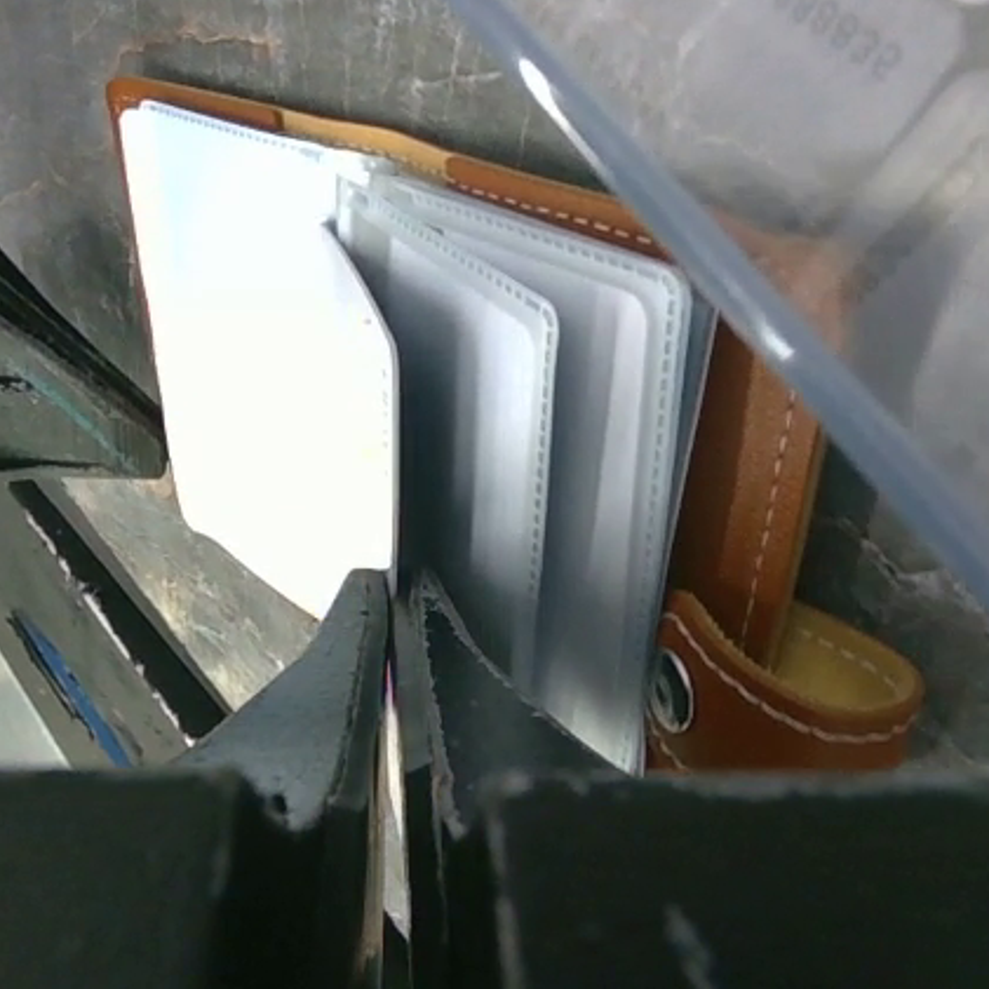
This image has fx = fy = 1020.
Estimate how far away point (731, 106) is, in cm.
10.8
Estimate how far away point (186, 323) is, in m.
0.202
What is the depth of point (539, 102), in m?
0.129
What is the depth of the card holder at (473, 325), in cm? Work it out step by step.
Physical span ≈ 6.4 cm
Opposite edges: (440, 236), (526, 665)
Span in the image = √((526 − 440)² + (665 − 236)²) = 438 px
Distance = focal length × physical span ÷ span in the image = 1020 × 6.4 ÷ 438 = 14.9 cm
